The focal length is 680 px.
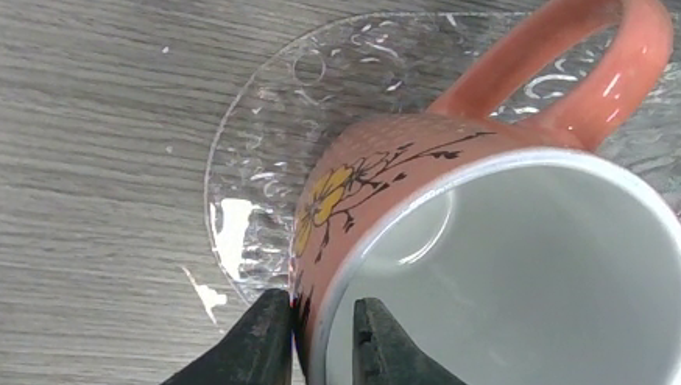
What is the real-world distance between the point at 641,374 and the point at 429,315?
0.06 metres

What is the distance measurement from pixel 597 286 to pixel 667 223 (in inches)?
1.13

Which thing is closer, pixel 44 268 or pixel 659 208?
pixel 659 208

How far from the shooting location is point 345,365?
0.457 feet

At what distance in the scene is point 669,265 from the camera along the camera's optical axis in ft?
0.44

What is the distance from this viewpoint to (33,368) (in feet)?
0.73

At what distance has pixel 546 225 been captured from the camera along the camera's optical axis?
6.43 inches

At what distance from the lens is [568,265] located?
0.520ft

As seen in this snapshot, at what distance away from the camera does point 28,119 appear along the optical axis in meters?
0.20

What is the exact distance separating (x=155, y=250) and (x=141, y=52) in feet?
0.21

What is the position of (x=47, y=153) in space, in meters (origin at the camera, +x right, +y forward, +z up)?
(-0.090, 0.205, 0.012)

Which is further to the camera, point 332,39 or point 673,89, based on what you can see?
point 673,89

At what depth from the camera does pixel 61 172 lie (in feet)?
0.68

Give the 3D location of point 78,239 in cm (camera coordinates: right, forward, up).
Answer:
(-8.4, 21.4, -1.5)

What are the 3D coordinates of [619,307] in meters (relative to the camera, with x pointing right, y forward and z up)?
(0.062, 0.148, -0.026)

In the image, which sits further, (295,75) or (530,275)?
(295,75)

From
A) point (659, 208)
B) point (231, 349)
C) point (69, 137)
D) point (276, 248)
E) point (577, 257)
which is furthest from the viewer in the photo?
point (276, 248)

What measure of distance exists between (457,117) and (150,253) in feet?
0.37

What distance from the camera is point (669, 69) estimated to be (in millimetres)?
237

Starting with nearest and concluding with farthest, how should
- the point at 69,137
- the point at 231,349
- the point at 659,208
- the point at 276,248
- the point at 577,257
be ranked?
the point at 231,349
the point at 659,208
the point at 577,257
the point at 69,137
the point at 276,248

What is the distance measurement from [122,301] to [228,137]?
0.217ft

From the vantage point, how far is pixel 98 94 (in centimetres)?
20.3

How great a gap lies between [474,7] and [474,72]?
5.7 cm
